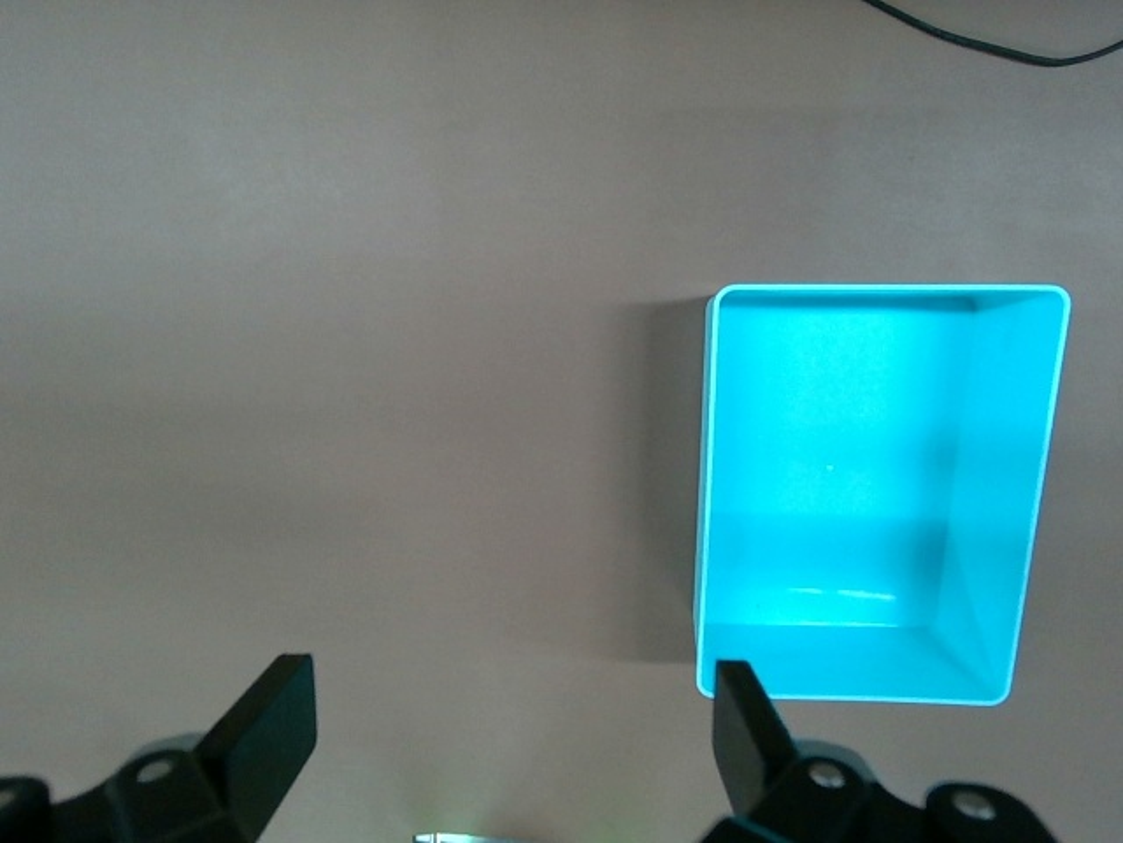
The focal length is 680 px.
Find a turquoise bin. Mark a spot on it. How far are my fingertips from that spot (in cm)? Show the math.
Where the fingertips would meet: pixel (521, 671), depth ≈ 16.4 cm
Turquoise bin: pixel (879, 413), depth ≈ 54.3 cm
Forward = object depth - fingertip depth = 54.3 - 16.4 = 37.9 cm
Right of the fingertips ≈ 26.3 cm
Down from the fingertips ≈ -6.8 cm
Straight-line distance = √(forward² + right² + down²) = √(37.9² + 26.3² + (-6.8)²) = 46.6 cm
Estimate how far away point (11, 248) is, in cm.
55.5
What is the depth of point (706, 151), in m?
0.507
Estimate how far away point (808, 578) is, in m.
0.576
